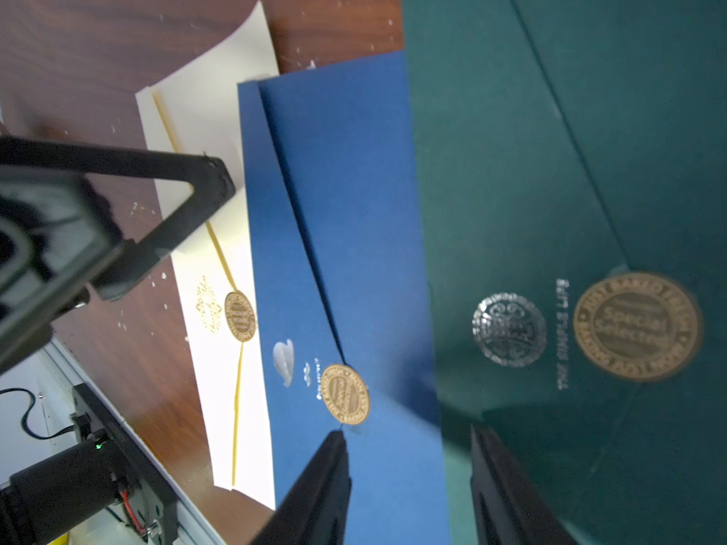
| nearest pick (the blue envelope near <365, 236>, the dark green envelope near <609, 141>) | The dark green envelope. |
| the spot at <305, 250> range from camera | 12.9cm. |
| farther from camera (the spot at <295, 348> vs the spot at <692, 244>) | The spot at <295, 348>. |
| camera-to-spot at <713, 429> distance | 6.0cm. |
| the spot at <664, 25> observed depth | 5.7cm. |
